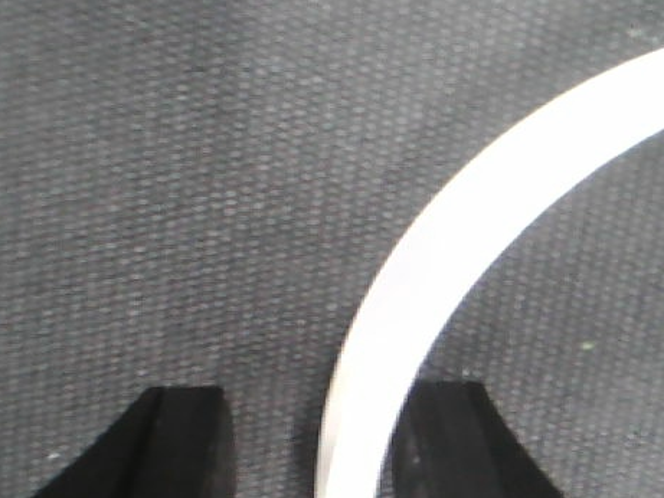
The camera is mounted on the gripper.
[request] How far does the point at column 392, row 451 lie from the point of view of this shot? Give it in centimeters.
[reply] 11cm
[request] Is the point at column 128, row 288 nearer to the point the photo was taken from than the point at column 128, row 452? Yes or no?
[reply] No
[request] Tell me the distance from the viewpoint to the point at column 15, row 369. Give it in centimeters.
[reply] 12cm
